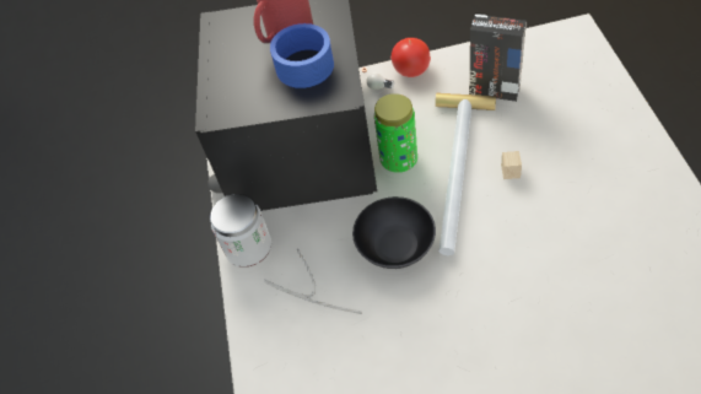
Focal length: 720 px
Taking depth into account, what's the distance between the box at 496,57 and the jar at 395,133 in cm? Digits only.
=> 24.5
Taking depth into account, what's the distance between the surface at 227,167 and the surface at 253,390 in cm? Digits only.
=> 34.4
Taking depth into account, what's the distance between the surface at 215,231 and the surface at 429,226 in cm? Digits only.
=> 33.8
Taking depth into account, what's the distance between the surface at 426,65 and the surface at 357,127 in cm? Digits only.
=> 32.5
Compute the depth of the surface at 429,226 in camera coordinates. I need it in cm. Digits only.
=> 116.9
Tell me how far into the scene the surface at 357,127 sits, measured from the camera. I need it in cm. Digits only.
=> 110.8
Camera distance of the box at 496,57 in cm? Digits only.
=> 126.0
I want to know how far the surface at 215,231 is from the camera. I need it in cm. Digits only.
=> 114.0
